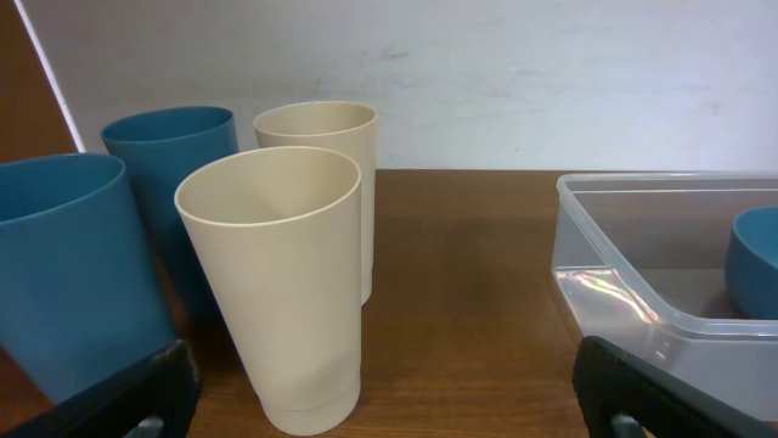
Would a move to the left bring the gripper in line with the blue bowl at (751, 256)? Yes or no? no
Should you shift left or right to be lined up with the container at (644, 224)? right
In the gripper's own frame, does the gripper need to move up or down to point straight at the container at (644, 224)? down
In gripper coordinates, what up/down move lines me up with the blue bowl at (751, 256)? 78 mm down
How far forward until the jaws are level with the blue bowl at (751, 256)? 177 mm
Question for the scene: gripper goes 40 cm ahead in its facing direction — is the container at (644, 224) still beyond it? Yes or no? no
